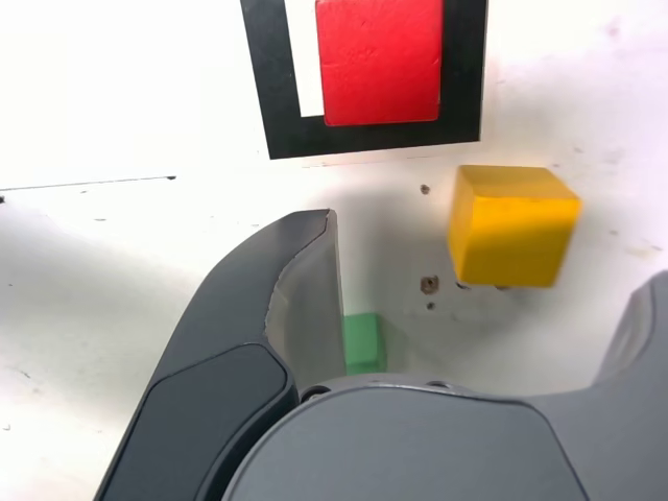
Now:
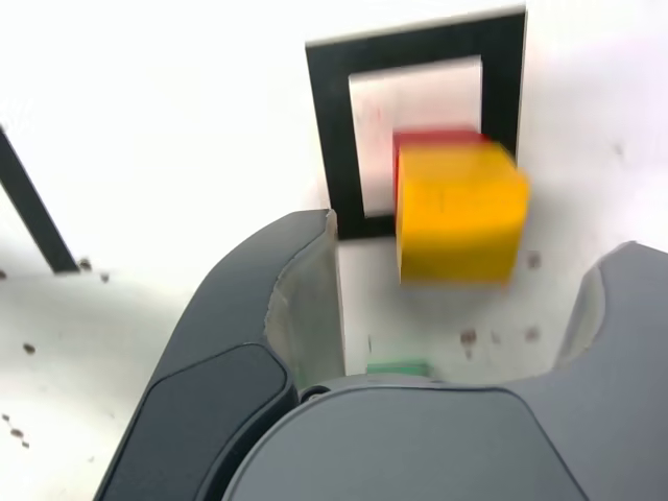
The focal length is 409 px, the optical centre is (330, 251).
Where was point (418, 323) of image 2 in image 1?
[370, 263]
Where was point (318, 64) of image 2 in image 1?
out of view
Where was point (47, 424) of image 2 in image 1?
out of view
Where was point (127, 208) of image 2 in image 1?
[16, 104]
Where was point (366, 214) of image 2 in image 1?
[304, 116]
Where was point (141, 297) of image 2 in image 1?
[44, 226]
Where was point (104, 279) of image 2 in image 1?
out of view
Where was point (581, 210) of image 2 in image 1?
[565, 115]
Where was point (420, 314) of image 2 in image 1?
[372, 252]
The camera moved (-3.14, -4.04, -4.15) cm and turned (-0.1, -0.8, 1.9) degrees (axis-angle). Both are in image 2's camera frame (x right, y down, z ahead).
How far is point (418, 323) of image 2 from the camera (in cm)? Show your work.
Match in image 1: (370, 263)
Lens distortion: small
With the camera's turn undone = (370, 263) rotated by (0.1, 0.8, -1.9) degrees = (376, 261)
Disparity in y = 261 - 323 = -62 px
Pixels from centre = 261 - 251 = 10 px
Depth = (focal length * move down - pixels from centre * move ahead) / disparity = (409 * (-4.04) - 10 * (-4.15)) / (-62) = (-1652.36 - (-41.5)) / (-62) = -1610.86 / (-62) = 26.0 cm
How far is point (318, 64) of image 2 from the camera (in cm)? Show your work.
Match in image 1: out of view, so can't triangulate
Depth ~ 18.9 cm
